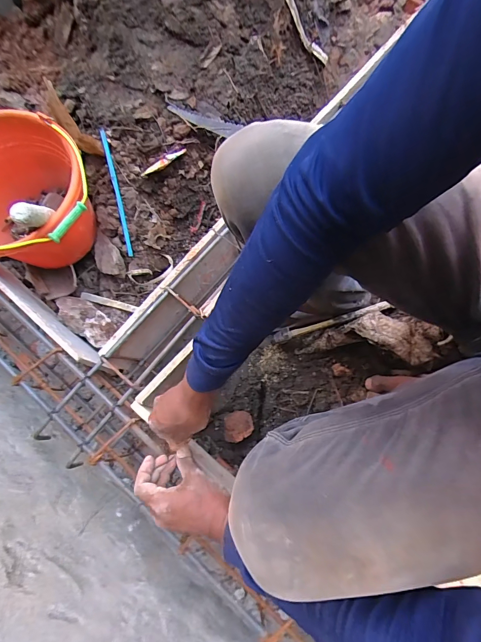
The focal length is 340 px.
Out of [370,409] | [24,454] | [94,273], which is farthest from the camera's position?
[94,273]

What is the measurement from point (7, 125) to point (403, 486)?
0.793m

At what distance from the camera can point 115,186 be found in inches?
27.77

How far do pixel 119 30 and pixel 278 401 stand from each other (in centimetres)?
86.5

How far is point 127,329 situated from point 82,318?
6.11 inches

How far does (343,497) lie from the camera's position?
10.26 inches

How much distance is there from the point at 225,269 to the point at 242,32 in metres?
0.527

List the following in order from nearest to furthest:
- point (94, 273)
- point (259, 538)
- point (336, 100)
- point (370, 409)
point (259, 538) < point (370, 409) < point (336, 100) < point (94, 273)

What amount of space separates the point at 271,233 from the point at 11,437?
0.535 metres

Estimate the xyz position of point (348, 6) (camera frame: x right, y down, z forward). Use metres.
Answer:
(0.293, -0.853, 0.915)

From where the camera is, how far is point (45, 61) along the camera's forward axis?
87.7 centimetres

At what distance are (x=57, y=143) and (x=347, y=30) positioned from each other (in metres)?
0.828

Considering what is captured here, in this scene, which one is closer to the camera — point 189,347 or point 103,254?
point 189,347

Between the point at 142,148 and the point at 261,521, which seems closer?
the point at 261,521

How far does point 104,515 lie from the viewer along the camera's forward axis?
1.785 ft

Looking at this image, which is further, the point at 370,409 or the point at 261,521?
the point at 370,409

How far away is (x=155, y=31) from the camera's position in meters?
0.721

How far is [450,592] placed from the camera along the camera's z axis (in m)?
0.270

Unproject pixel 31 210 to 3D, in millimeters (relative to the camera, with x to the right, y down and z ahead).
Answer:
(-317, -167, 511)

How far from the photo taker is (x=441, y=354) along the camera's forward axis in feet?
1.876

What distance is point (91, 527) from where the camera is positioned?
495 millimetres

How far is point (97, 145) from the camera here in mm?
677

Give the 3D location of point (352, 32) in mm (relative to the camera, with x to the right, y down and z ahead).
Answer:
(309, -795, 929)
